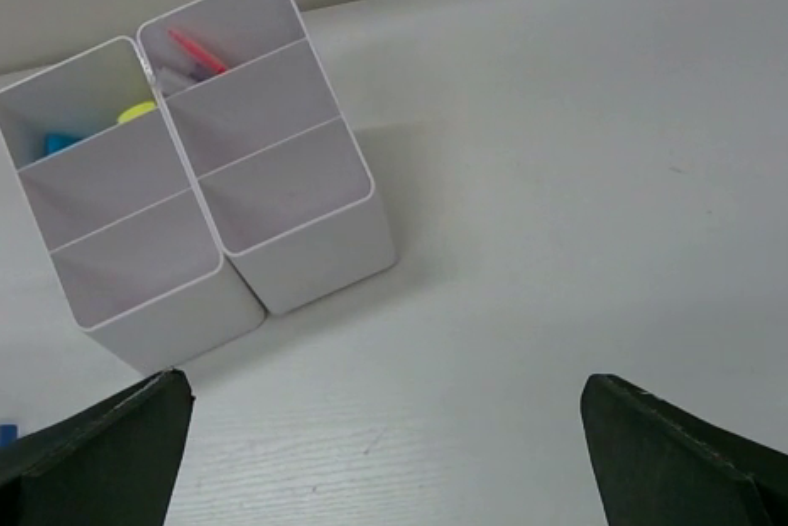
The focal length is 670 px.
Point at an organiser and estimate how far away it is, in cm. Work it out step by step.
Location: (242, 178)
Edges: (131, 40), (257, 324)
Apparent size = √((257 - 131)² + (324 - 40)²) = 311 px
Physical size ≈ 18.7 cm
Distance from the camera = focal length × physical size / apparent size = 670 × 18.7 / 311 = 40.3 cm
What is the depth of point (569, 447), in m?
0.353
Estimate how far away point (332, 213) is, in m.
0.370
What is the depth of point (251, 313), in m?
0.418
